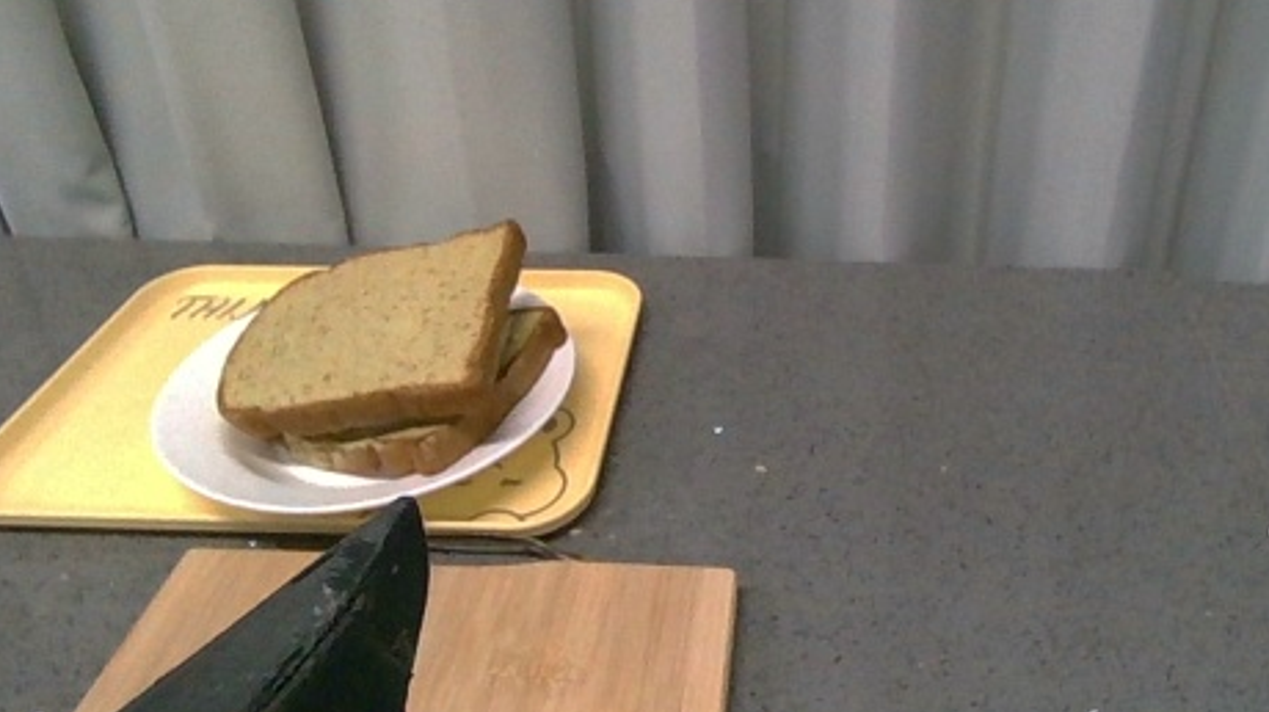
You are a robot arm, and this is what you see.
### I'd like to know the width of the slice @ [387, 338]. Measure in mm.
Just about 144 millimeters.

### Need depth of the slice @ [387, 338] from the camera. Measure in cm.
It's roughly 50.9 centimeters from the lens.

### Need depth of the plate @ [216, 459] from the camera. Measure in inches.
The camera is 20.2 inches from the plate @ [216, 459].

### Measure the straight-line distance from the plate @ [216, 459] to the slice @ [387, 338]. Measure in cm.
Close to 10.1 centimeters.

